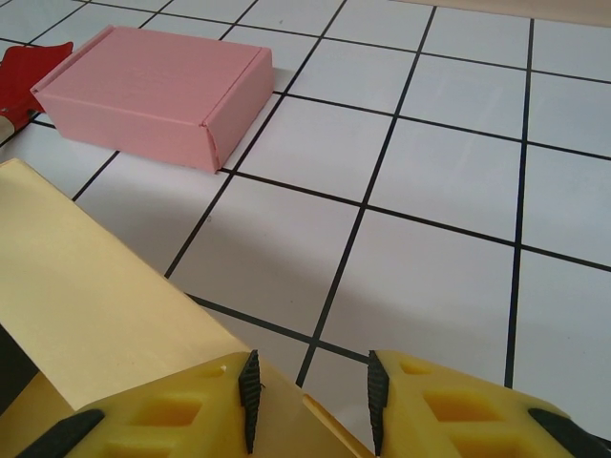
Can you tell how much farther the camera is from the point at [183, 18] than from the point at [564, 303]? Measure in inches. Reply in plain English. The point at [183, 18] is farther by 8.2 inches.
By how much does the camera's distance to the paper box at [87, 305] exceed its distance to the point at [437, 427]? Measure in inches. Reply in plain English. Approximately 2.0 inches.
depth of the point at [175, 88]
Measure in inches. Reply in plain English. Roughly 10.8 inches from the viewpoint.
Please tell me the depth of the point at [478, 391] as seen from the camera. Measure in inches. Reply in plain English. Estimated at 2.7 inches.
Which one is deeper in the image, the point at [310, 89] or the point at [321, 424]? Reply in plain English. The point at [310, 89] is farther.
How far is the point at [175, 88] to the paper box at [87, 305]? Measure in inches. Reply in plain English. Straight line: 8.3 inches.
